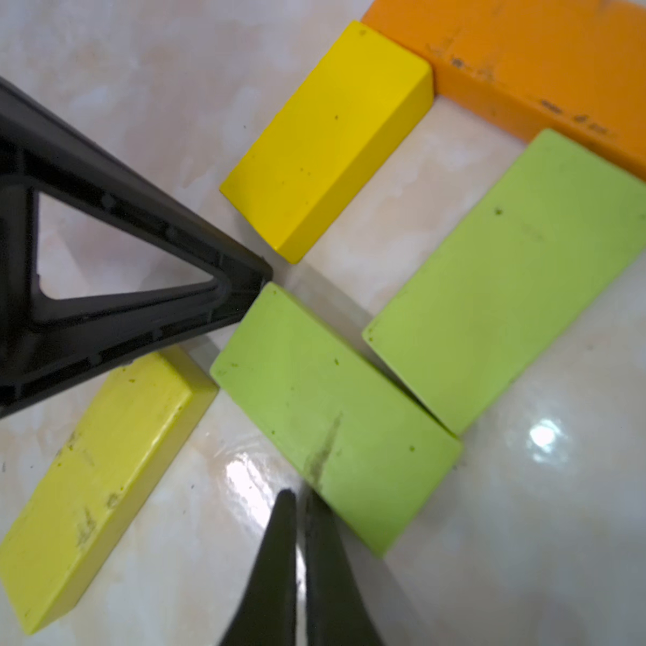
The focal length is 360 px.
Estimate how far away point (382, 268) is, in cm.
10.3
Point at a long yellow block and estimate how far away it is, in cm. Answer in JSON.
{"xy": [154, 398], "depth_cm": 10.7}
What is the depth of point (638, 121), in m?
0.075
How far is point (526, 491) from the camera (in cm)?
8.2
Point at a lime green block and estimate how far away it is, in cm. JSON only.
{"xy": [567, 218], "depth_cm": 7.5}
